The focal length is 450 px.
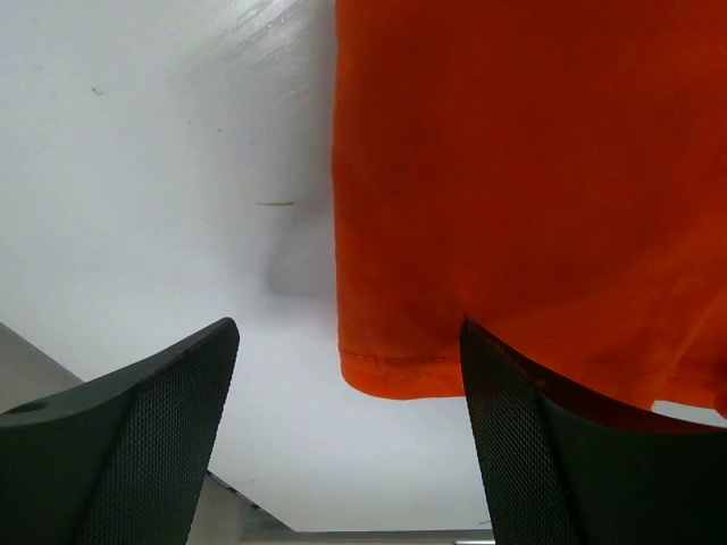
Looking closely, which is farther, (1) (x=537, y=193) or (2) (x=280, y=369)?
(2) (x=280, y=369)

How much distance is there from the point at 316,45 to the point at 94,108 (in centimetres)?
7.0

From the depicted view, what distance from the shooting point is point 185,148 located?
5.14 inches

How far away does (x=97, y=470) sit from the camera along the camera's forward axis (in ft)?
0.24

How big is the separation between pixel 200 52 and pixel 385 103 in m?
0.05

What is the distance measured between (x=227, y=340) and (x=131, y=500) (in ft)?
0.20

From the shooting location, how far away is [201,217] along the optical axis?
5.79 inches

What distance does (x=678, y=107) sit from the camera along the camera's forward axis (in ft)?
0.31

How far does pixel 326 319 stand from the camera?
16.9 centimetres

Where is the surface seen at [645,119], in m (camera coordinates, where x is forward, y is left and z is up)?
(0.099, -0.063, 0.035)

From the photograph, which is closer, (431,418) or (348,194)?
(348,194)

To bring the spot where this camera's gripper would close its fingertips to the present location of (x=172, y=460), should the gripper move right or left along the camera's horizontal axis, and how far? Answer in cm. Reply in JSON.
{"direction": "left", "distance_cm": 3.7}

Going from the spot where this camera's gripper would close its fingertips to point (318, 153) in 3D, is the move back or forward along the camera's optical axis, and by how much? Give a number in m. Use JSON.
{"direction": "back", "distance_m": 0.026}

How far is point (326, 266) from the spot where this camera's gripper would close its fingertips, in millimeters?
21

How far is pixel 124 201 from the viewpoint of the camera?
0.488 feet

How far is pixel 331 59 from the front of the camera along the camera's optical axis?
0.11m

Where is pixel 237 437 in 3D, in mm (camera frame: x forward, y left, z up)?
(250, 71, -91)

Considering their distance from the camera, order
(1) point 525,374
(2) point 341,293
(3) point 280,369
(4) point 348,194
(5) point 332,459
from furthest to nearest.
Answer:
(5) point 332,459 → (3) point 280,369 → (2) point 341,293 → (4) point 348,194 → (1) point 525,374

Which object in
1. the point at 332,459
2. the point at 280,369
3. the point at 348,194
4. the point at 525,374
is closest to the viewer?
the point at 525,374

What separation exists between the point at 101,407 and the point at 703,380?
0.17 m

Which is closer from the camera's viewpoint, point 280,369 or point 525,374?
point 525,374

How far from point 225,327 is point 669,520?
0.12 meters

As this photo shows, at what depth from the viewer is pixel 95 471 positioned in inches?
2.82

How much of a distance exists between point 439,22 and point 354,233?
5.8 cm

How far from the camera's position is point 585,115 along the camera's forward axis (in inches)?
3.98

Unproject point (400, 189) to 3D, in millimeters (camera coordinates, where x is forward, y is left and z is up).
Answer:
(120, -10, 24)

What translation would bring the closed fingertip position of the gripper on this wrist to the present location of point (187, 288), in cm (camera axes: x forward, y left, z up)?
(2.3, 6.2, 1.2)
